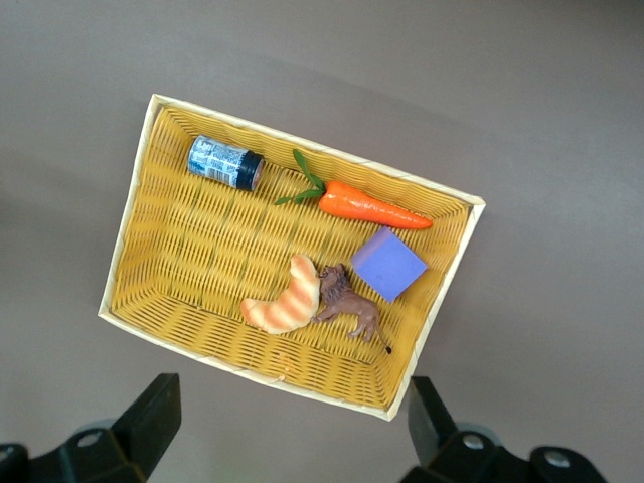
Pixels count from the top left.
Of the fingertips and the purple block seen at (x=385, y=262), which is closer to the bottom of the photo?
The fingertips
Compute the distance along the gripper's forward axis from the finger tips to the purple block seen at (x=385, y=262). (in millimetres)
Around 286 mm
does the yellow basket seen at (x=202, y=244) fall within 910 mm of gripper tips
Yes
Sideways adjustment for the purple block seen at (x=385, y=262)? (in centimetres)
Right by 8.4 cm
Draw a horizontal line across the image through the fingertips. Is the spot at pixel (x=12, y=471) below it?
Yes
